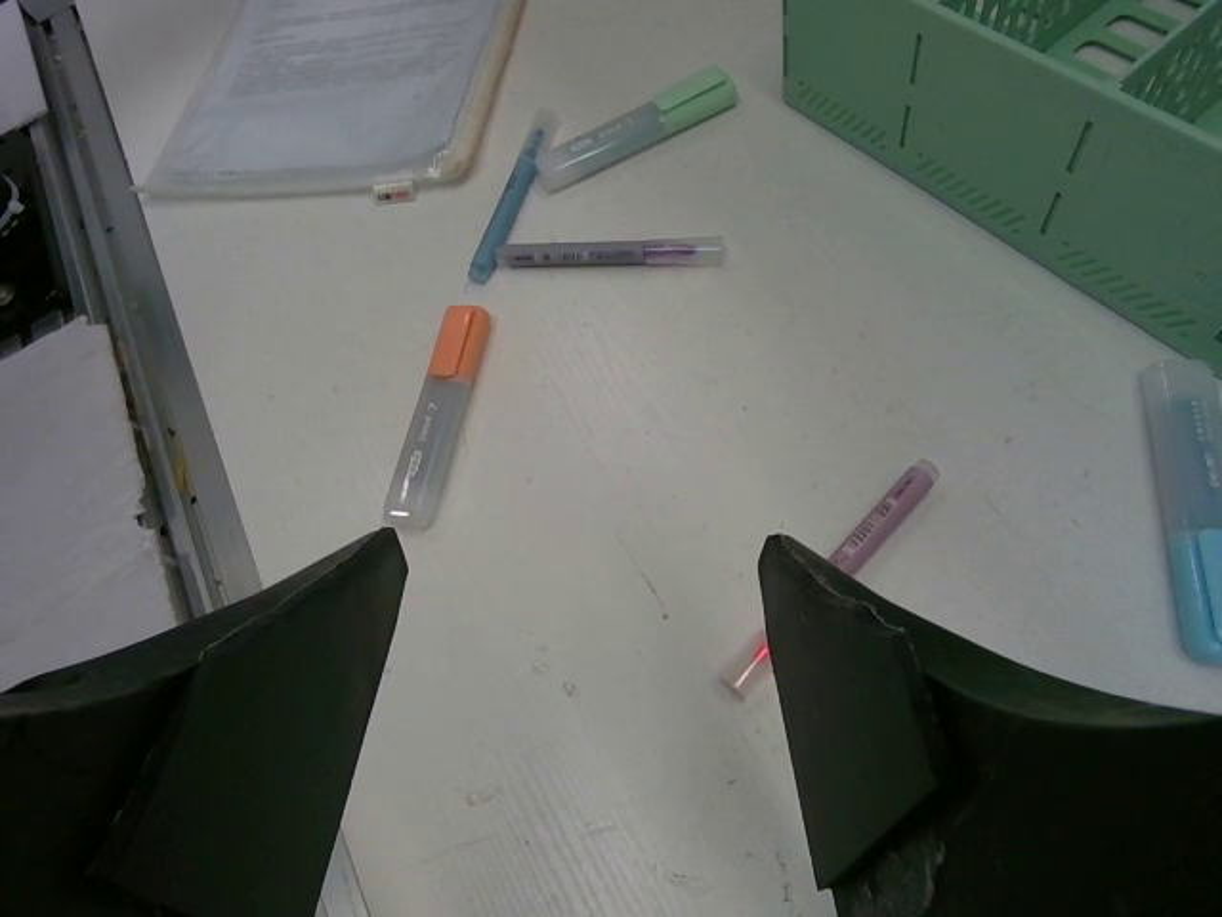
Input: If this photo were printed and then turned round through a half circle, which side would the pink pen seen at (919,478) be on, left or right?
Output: Left.
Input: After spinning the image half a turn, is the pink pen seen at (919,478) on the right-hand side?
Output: No.
